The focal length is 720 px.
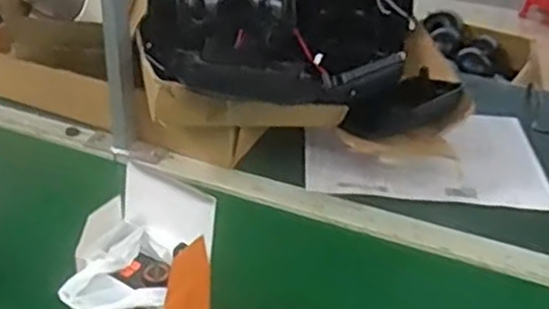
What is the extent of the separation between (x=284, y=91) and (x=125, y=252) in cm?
27.1

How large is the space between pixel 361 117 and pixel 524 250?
222 millimetres

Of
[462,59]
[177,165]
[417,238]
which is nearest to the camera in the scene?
[417,238]

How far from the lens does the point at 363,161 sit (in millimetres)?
908

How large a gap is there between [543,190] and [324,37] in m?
0.317

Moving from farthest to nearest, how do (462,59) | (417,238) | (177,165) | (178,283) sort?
(462,59) > (177,165) > (417,238) > (178,283)

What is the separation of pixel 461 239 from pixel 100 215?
40.8 centimetres

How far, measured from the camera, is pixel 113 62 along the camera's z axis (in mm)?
827

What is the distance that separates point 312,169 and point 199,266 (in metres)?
0.333

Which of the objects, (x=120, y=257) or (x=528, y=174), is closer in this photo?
(x=120, y=257)

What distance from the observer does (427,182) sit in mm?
886

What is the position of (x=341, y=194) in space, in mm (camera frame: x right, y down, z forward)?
(78, 47, 865)

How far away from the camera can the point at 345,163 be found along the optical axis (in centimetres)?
90.0

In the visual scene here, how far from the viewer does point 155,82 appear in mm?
785

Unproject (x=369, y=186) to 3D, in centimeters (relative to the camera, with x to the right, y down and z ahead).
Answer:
(11.2, 3.8, 87.1)

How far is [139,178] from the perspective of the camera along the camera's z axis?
0.610 metres

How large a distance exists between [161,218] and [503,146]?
20.95 inches

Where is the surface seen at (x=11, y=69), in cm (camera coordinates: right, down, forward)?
(-37.6, -12.1, 100.3)

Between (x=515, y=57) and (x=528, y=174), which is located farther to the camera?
(x=515, y=57)

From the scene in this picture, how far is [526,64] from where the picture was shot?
2.036 metres

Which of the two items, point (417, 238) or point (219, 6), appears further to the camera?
point (219, 6)

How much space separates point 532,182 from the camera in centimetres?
89.1

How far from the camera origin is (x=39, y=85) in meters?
1.036
